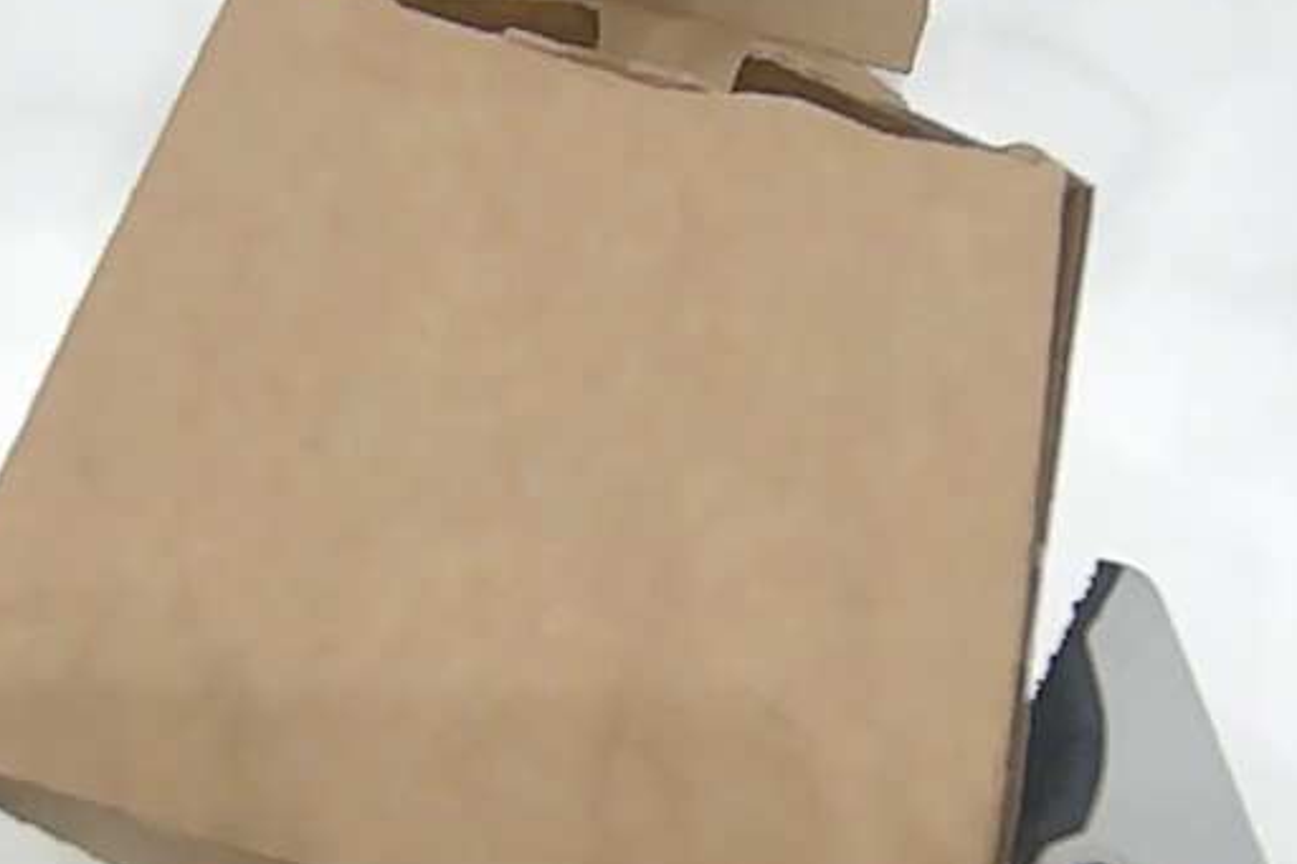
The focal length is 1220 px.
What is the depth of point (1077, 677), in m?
0.103
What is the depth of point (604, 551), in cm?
9.3
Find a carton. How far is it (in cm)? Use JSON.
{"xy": [548, 530], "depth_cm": 9.3}
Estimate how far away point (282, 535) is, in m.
0.092
